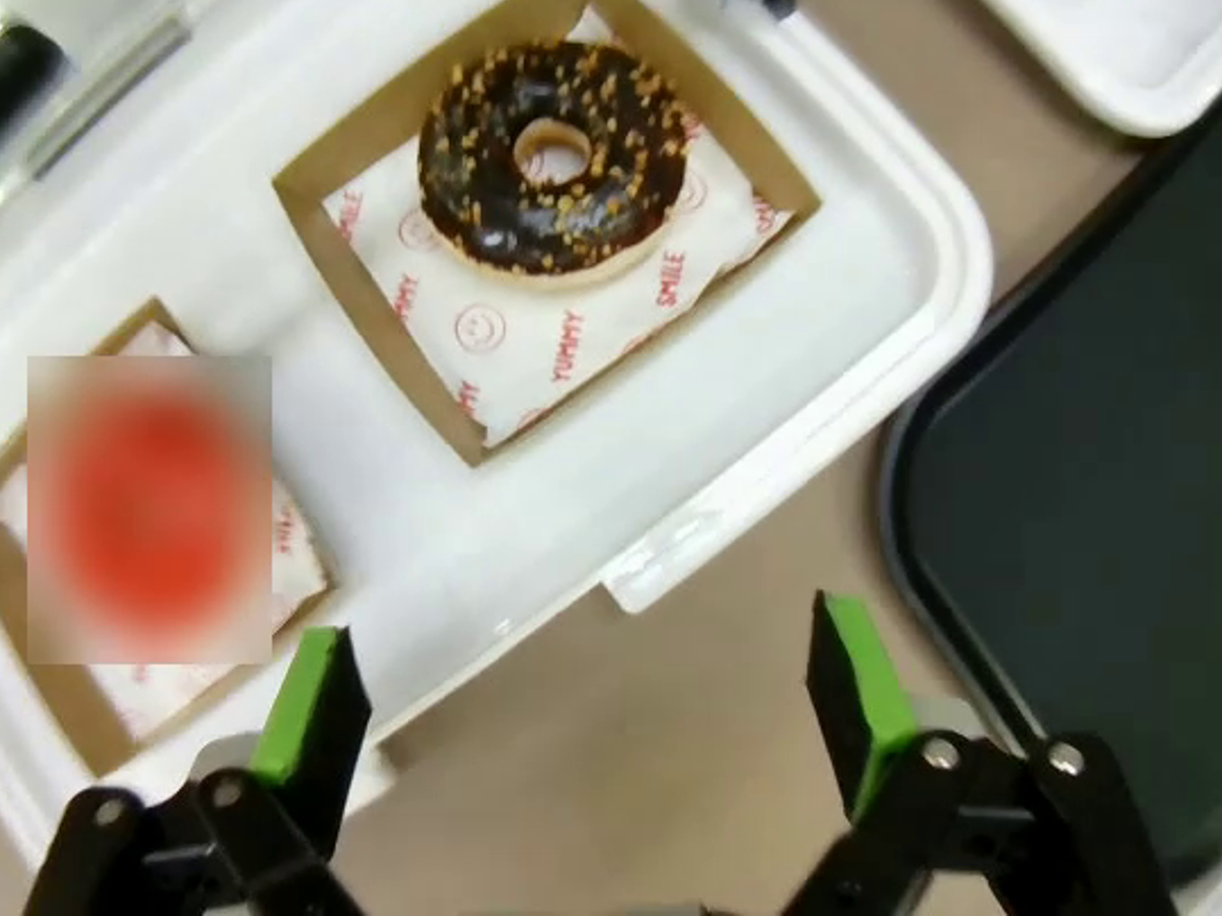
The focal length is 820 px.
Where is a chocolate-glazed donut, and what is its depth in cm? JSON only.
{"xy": [524, 98], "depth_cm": 26.7}
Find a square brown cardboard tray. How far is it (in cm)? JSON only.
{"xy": [545, 10], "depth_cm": 28.4}
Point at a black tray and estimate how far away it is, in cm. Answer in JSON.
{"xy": [1064, 475], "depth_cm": 25.1}
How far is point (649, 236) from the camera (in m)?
0.266
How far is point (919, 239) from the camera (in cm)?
25.9
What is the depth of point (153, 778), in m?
0.286
